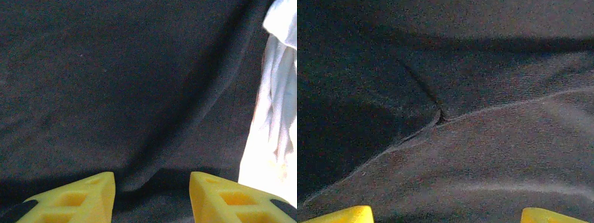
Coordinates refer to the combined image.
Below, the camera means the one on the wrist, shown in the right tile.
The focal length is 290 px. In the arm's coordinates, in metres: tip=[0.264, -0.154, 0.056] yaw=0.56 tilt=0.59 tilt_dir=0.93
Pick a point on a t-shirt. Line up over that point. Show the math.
T-shirt: pixel (502, 49)
Spot straight below the gripper: (393, 168)
Offset right in the picture ≈ 0.061 m
Offset up in the picture ≈ 0.050 m
Picture right, in the arm's axes = (cos(yaw), sin(yaw)) = (cos(0.56), sin(0.56)) = (0.847, 0.531)
Picture up, in the arm's axes = (-sin(yaw), cos(yaw)) = (-0.531, 0.847)
Move = offset right × picture right + offset up × picture up = 0.061 × (0.847, 0.531) + 0.050 × (-0.531, 0.847) = (0.025, 0.075) m
Goal = tip + move = (0.264, -0.154) + (0.025, 0.075) = (0.289, -0.079) m
Distance to move = √(0.025² + 0.075²) = 0.079 m
Lined up before moving (within 0.02 m)? 0.079 ≥ 0.02, so no
